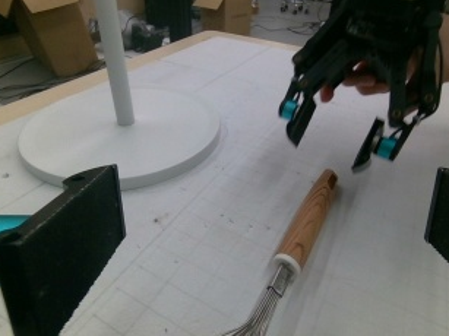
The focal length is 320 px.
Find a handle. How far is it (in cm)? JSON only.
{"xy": [307, 219], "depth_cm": 23.1}
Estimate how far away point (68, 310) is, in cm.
6.6
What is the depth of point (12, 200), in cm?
25.9
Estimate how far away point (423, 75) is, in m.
0.217
